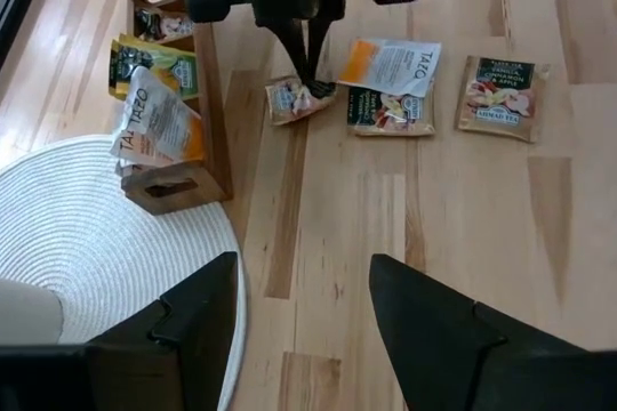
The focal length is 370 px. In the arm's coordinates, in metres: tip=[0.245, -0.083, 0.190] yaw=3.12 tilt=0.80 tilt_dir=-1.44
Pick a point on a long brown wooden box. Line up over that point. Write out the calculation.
Long brown wooden box: at (207, 103)
Going straight down, the gripper lands at: (331, 339)
Gap right in the image ≈ -0.093 m
Gap up in the image ≈ 0.194 m
Image right, in the arm's axes = (cos(yaw), sin(yaw)) = (cos(3.12), sin(3.12)) = (-1.000, 0.022)
Image up, in the arm's axes = (-sin(yaw), cos(yaw)) = (-0.022, -1.000)
Move = gap right × image right + gap up × image up = -0.093 × (-1.000, 0.022) + 0.194 × (-0.022, -1.000) = (0.089, -0.196) m
New position = tip + move = (0.245, -0.083) + (0.089, -0.196) = (0.334, -0.279) m
Length of the move = √(0.089² + (-0.196)²) = 0.215 m
Lined up already (within 0.02 m)? 0.215 ≥ 0.02, so no
